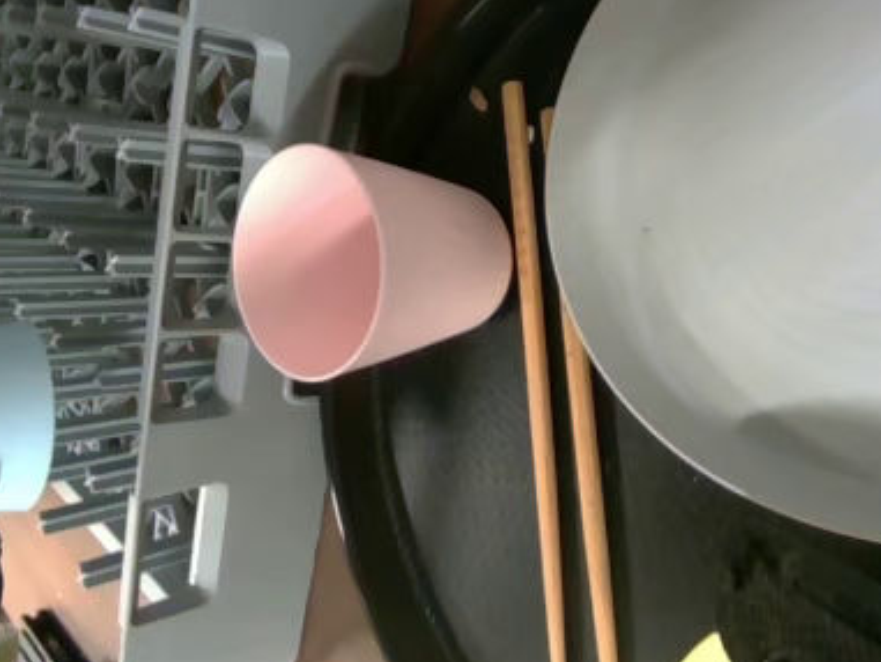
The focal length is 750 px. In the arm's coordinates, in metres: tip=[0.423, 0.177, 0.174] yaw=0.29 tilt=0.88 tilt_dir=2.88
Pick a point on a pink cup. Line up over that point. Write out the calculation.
Pink cup: at (331, 244)
Where the gripper would land: (790, 395)
Gap right in the image ≈ -0.141 m
Gap up in the image ≈ 0.045 m
Image right, in the arm's axes = (cos(yaw), sin(yaw)) = (cos(0.29), sin(0.29)) = (0.958, 0.286)
Image up, in the arm's axes = (-sin(yaw), cos(yaw)) = (-0.286, 0.958)
Move = gap right * image right + gap up * image up = -0.141 * (0.958, 0.286) + 0.045 * (-0.286, 0.958) = (-0.148, 0.003) m
Target = tip + move = (0.423, 0.177) + (-0.148, 0.003) = (0.275, 0.180) m
Distance to move = sqrt((-0.148)^2 + 0.003^2) = 0.148 m
Lined up to begin with (within 0.02 m)? 0.148 >= 0.02, so no
